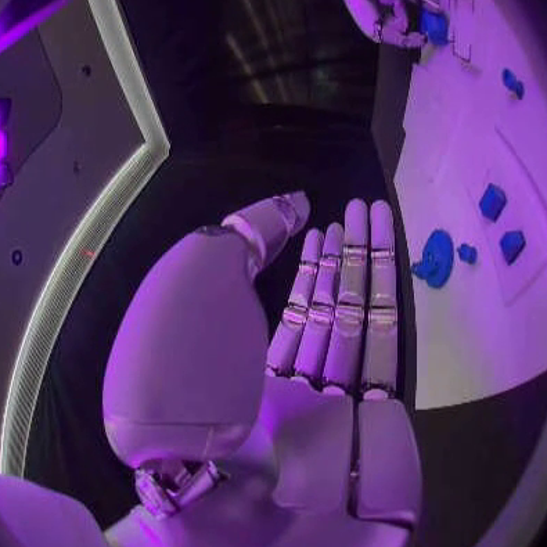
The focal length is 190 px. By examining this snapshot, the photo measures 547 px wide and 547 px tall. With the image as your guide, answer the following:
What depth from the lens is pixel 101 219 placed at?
3.477 ft

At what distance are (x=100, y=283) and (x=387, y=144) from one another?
167.6 cm

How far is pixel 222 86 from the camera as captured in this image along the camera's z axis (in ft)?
3.648

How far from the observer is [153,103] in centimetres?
119.6

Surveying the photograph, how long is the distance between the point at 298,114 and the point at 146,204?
1.287 meters

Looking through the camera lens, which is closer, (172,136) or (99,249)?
(99,249)

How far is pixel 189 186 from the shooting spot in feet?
3.864

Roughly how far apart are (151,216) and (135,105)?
2.916 feet

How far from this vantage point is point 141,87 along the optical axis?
1049 mm

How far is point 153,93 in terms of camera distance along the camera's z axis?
1.173 meters

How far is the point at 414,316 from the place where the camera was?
0.805ft

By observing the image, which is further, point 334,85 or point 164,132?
point 164,132

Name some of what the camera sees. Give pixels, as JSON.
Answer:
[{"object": "round blue knob", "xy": [436, 256]}]

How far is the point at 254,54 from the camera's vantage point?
904mm

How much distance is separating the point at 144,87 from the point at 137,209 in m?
0.936

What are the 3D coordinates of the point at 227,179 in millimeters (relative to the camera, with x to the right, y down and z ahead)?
(-285, -479, 1093)

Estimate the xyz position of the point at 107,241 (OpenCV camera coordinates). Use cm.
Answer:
(-135.1, -20.0, 112.8)

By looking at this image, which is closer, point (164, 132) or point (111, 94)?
point (111, 94)
